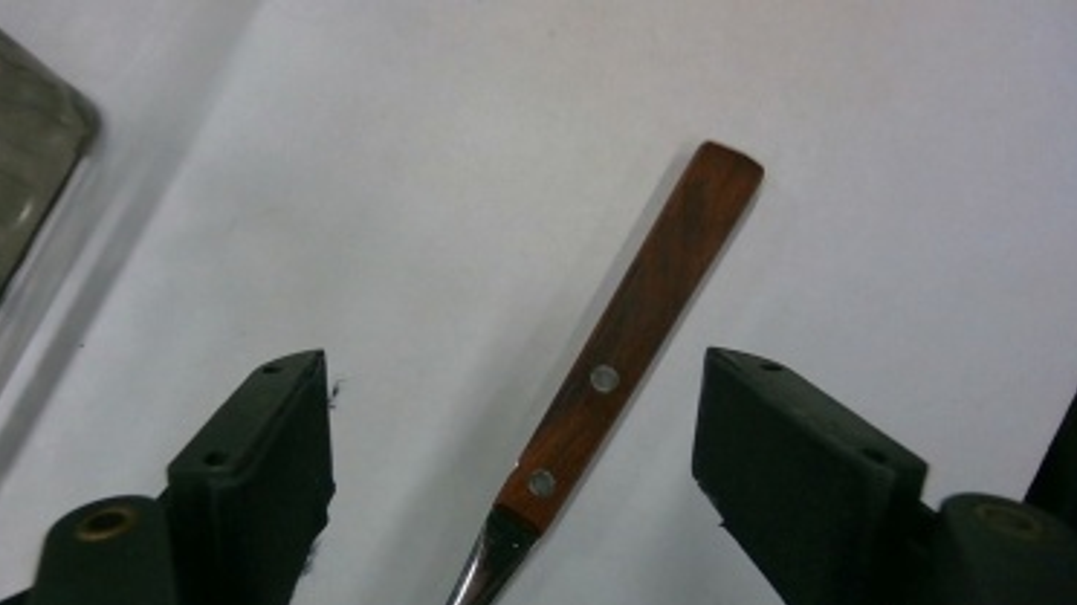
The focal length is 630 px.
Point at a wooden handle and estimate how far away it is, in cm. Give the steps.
Position in the image: (719, 180)
Endpoints: (518, 516), (737, 151)
Size in pixels = sqrt((737 - 518)^2 + (516 - 151)^2) = 426 px
True size: about 9.5 cm
Distance from the camera = focal length * true size / size in pixels = 630 * 9.5 / 426 = 14.0 cm
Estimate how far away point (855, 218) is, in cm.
14.6
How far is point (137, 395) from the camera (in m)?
0.159
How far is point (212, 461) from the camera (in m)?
0.068
